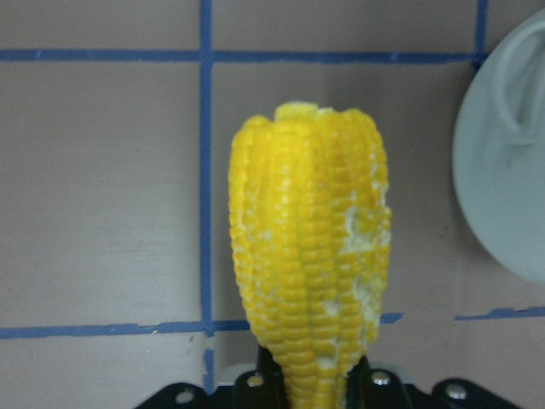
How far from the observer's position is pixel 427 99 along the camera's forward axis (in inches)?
14.13

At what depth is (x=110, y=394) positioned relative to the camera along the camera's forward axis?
0.37m

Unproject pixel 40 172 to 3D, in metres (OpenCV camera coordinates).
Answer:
(-0.204, -0.029, 0.344)

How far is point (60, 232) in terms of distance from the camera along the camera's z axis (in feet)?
1.15

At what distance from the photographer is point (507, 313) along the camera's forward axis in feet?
1.27

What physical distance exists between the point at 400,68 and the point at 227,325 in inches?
11.12

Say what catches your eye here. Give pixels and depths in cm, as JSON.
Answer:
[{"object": "corn", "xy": [311, 282], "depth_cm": 10.8}]

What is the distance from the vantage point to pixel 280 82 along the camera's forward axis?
0.35m

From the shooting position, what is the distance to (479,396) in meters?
0.10

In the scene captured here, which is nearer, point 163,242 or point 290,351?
point 290,351

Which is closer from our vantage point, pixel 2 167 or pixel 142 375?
pixel 2 167

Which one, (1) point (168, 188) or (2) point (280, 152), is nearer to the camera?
(2) point (280, 152)

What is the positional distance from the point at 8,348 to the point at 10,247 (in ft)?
0.31

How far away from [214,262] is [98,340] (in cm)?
12.9

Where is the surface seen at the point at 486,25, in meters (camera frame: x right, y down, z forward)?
(0.191, -0.163, 0.355)

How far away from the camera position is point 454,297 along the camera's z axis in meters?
0.38

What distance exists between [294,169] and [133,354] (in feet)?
1.08

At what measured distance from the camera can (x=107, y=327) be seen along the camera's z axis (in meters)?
0.36
